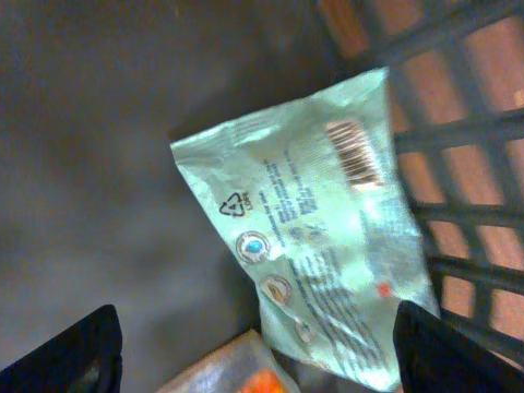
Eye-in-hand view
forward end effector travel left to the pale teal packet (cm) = 5.2
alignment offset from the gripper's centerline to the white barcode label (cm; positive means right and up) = [+3.2, +3.6]
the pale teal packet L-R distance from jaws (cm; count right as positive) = +1.1
